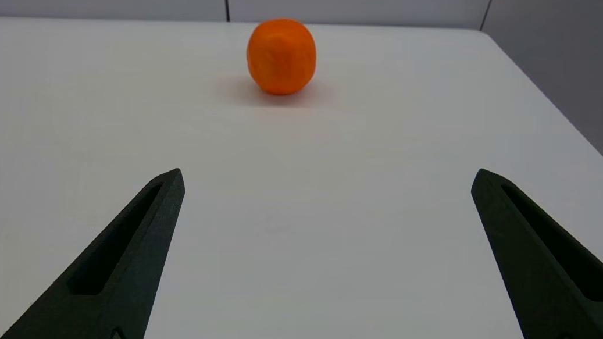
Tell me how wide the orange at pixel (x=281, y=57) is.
0.071 m
